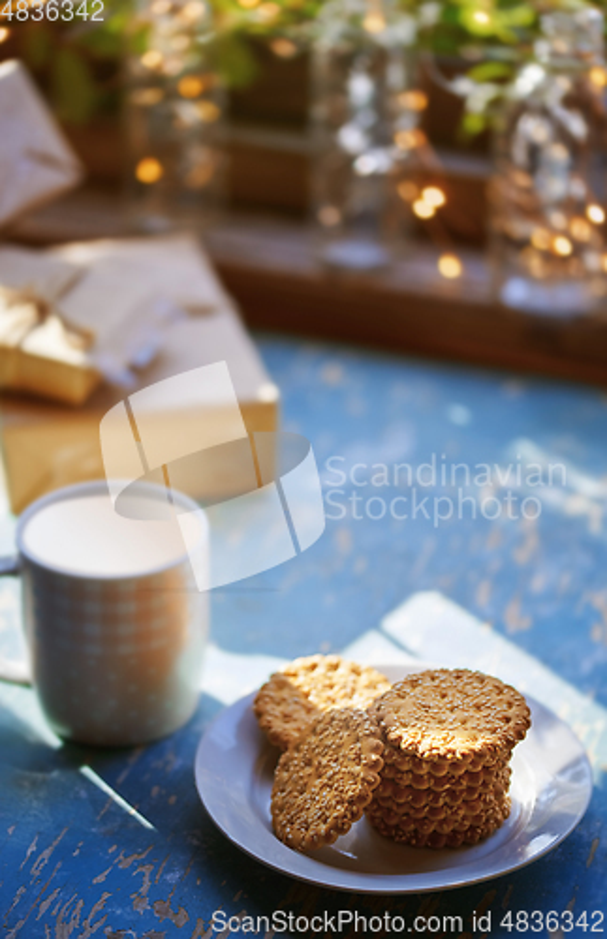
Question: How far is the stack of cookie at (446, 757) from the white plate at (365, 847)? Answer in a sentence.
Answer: The direct distance between the stack of cookie at (446, 757) and the white plate at (365, 847) works out to 64 mm.

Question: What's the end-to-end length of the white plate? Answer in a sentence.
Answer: In real life, the white plate is about 161 mm long.

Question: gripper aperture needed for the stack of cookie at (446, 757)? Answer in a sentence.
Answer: For the stack of cookie at (446, 757), the width is 74 mm.

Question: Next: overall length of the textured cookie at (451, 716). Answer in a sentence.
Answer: Lengthwise, the textured cookie at (451, 716) comes in at around 64 mm.

